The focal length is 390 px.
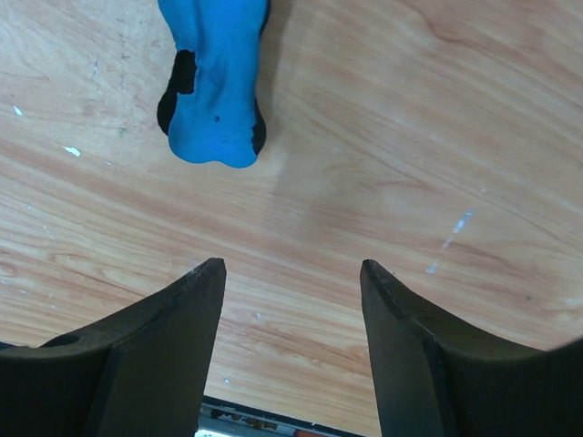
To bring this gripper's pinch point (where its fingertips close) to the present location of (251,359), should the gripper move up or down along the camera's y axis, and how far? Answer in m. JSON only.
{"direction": "down", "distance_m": 0.069}

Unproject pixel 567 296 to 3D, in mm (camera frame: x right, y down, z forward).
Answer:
(162, 46, 222)

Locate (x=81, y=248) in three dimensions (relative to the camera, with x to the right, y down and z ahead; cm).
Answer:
(-10.8, 1.5, 20.6)

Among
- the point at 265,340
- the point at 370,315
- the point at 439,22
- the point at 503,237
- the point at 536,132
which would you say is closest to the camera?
the point at 370,315

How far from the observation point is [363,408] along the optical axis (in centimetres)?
26.9

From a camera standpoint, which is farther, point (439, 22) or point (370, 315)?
point (439, 22)

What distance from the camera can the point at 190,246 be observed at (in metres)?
0.206

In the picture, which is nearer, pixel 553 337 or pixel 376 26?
pixel 376 26

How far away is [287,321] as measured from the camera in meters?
0.231

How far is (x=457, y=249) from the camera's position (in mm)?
207

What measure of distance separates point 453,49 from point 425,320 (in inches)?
4.89

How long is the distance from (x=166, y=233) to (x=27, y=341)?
119mm

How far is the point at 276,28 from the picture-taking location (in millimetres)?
156

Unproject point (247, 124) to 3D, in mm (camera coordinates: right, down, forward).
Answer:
(-17, -37, 154)

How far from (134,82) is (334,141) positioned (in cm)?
9.0

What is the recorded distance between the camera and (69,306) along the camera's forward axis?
0.737ft

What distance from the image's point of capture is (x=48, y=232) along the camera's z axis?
202mm

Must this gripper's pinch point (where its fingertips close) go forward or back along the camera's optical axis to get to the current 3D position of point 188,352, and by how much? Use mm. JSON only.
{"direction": "back", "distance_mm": 44}

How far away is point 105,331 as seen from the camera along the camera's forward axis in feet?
0.260

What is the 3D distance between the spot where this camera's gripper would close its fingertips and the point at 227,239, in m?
0.064

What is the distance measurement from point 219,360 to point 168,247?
86mm

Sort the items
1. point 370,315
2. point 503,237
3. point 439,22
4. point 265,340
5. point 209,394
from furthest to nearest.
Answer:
point 209,394, point 265,340, point 503,237, point 439,22, point 370,315

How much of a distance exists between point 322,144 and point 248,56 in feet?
0.175

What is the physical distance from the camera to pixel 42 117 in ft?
0.572

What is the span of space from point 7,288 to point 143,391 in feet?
0.623

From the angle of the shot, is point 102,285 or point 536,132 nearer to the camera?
point 536,132

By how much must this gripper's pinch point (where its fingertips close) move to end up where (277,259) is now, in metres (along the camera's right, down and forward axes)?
(-0.008, 0.003, 0.060)
